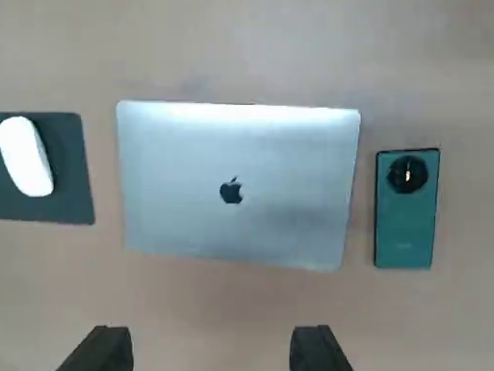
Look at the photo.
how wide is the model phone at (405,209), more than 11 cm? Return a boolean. False
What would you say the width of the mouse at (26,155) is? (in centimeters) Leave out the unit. 6.1
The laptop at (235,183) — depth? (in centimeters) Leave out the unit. 48.9
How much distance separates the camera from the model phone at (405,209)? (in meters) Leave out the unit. 0.461
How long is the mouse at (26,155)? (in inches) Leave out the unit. 4.5
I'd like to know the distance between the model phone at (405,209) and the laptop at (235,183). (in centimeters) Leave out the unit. 21.6
